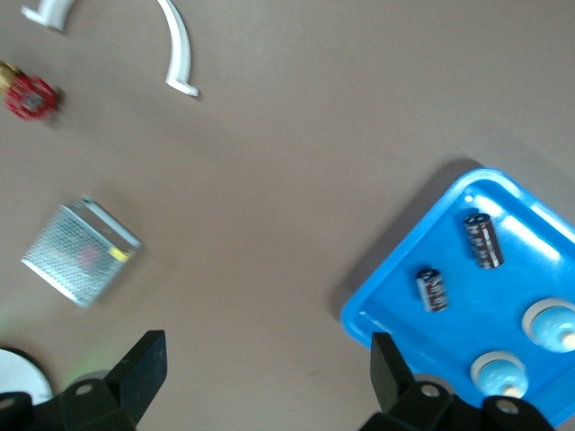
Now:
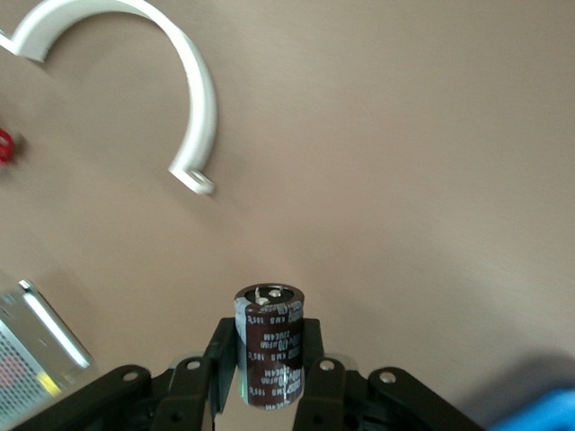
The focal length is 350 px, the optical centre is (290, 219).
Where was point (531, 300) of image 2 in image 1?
[430, 122]
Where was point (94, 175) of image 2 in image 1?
[115, 104]
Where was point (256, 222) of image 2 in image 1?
[233, 110]
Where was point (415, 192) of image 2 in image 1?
[335, 63]
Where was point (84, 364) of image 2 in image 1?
[136, 244]
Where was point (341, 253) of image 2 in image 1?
[295, 119]
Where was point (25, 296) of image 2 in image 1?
[87, 205]
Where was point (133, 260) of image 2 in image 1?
[155, 160]
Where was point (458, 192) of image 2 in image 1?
[363, 56]
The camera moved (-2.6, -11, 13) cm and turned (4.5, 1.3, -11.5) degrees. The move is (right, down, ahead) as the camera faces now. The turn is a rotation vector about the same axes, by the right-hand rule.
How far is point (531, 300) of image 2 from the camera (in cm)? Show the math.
In image 1: (430, 122)
Lens distortion: small
Without the rotation = (430, 122) rotated by (-4.5, -1.3, 11.5) degrees = (432, 180)
Parallax in y = 180 - 300 = -120 px
Pixels from centre = 180 - 219 = -39 px
Depth = (focal length · move down - pixels from centre · move ahead) / parallax = (350 · (-11) - (-39) · 13) / (-120) = (-3850 - (-507)) / (-120) = -3343 / (-120) = 27.9 cm
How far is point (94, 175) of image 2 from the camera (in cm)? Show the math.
In image 1: (115, 104)
Lens distortion: small
Without the rotation = (115, 104) rotated by (-4.5, -1.3, 11.5) degrees = (133, 100)
Parallax in y = 100 - 175 = -75 px
Pixels from centre = 100 - 219 = -119 px
Depth = (focal length · move down - pixels from centre · move ahead) / parallax = (350 · (-11) - (-119) · 13) / (-75) = (-3850 - (-1547)) / (-75) = -2303 / (-75) = 30.7 cm
